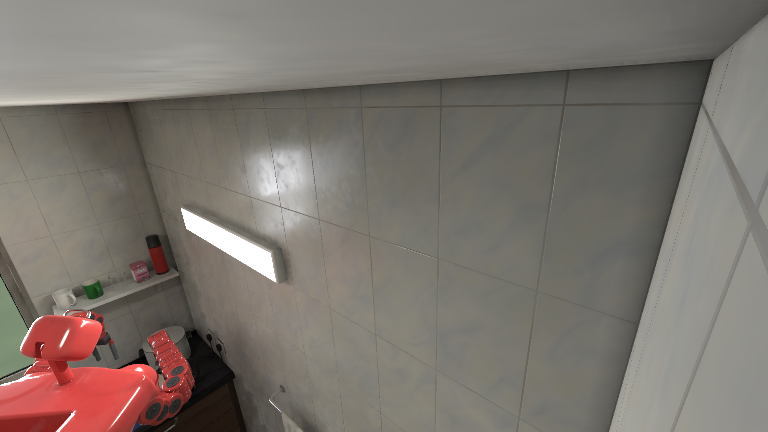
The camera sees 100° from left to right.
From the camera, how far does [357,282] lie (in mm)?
929

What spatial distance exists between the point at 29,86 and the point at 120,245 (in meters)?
2.200

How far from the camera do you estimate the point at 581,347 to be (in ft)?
1.821

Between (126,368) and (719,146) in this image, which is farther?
(126,368)

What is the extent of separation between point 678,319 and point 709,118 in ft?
0.609

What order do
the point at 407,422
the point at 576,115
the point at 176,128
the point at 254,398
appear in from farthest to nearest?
the point at 254,398
the point at 176,128
the point at 407,422
the point at 576,115

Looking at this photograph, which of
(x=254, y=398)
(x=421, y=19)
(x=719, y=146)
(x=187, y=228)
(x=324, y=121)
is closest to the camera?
(x=421, y=19)

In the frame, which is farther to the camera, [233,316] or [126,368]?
[233,316]

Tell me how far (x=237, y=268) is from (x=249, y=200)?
1.509 ft

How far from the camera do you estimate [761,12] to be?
0.370 ft

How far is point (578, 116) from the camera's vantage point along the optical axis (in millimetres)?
461

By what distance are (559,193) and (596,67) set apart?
178mm

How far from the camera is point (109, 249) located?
2.004 metres

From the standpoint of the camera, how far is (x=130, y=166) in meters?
2.000

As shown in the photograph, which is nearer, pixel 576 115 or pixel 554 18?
pixel 554 18

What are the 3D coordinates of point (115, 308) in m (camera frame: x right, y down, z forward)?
(-1.720, 0.593, 2.088)

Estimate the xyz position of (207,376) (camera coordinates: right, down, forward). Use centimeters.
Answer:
(-114.0, 103.7, 210.6)

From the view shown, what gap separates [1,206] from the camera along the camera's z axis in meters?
1.639

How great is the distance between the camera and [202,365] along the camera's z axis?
2.196m

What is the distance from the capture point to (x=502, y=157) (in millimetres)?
549

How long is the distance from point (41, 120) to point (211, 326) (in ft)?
4.782

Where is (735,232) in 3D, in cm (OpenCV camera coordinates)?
(8.0, 0.4, 7.4)

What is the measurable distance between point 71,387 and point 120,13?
5.014ft
